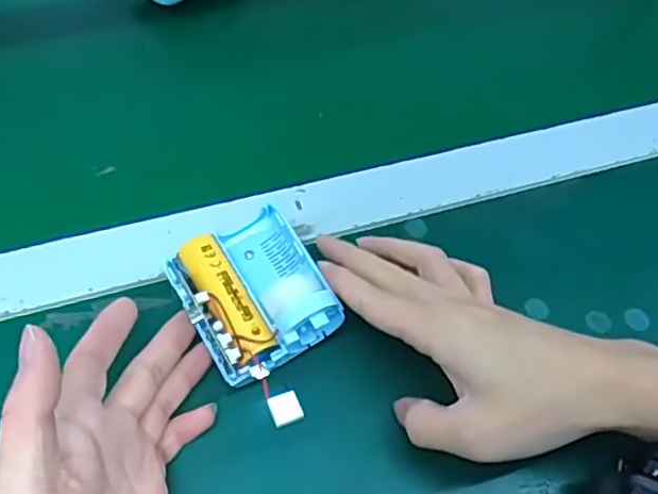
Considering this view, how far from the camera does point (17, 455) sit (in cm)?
20.6

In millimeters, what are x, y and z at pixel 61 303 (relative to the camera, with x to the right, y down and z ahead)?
(-147, 31, 346)

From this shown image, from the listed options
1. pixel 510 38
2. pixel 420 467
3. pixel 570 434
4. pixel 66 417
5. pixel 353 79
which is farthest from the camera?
pixel 353 79

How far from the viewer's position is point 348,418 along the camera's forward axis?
0.321m

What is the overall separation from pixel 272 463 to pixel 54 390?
12.7 cm

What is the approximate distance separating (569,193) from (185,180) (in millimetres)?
1188

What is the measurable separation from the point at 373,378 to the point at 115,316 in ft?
0.431

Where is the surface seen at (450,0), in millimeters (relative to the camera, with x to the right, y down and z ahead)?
(237, -483, 1251)

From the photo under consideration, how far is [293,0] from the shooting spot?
52.02 inches

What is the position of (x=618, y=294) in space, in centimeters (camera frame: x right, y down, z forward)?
(16.8, 2.7, 37.2)

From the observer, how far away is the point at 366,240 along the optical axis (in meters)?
0.365

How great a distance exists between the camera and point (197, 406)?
317mm

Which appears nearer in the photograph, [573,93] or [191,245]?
[191,245]

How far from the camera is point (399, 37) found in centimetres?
132.6

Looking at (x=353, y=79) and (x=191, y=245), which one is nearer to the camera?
(x=191, y=245)

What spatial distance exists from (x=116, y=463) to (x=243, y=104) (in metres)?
1.243

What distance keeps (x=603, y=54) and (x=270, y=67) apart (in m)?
0.668

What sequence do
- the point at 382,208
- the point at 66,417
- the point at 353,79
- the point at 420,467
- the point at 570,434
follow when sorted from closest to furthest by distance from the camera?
1. the point at 66,417
2. the point at 570,434
3. the point at 420,467
4. the point at 382,208
5. the point at 353,79

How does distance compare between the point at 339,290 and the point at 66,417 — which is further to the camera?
the point at 339,290

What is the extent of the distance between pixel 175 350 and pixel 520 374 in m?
0.163

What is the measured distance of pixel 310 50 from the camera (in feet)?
4.483

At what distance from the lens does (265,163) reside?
4.847 feet

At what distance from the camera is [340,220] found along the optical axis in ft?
1.264
